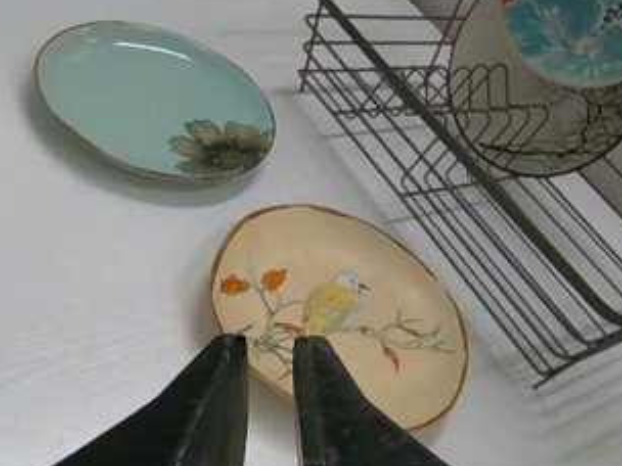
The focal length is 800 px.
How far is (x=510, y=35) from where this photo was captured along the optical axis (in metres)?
0.76

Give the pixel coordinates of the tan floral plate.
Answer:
(338, 313)

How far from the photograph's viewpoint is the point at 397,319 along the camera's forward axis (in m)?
0.59

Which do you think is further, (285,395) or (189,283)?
(189,283)

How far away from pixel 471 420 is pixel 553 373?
88mm

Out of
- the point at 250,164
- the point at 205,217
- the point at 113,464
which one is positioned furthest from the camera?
the point at 250,164

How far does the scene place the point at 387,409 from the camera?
1.730ft

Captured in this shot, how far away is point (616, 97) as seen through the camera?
2.342 ft

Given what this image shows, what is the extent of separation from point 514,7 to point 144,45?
1.121ft

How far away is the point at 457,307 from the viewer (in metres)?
0.61

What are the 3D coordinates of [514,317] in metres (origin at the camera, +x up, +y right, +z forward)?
(-0.071, 0.169, 0.668)

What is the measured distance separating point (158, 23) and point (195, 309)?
34.6cm

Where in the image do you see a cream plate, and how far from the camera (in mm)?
(539,117), 765 mm

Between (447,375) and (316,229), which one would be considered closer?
(447,375)

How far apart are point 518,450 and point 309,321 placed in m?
0.17

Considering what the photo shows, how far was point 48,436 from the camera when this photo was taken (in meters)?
0.43

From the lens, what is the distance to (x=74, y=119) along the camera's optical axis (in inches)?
23.89

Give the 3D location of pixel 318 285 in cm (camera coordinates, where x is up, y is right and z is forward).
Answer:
(-3.9, 0.5, 58.8)

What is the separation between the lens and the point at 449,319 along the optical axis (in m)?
0.60
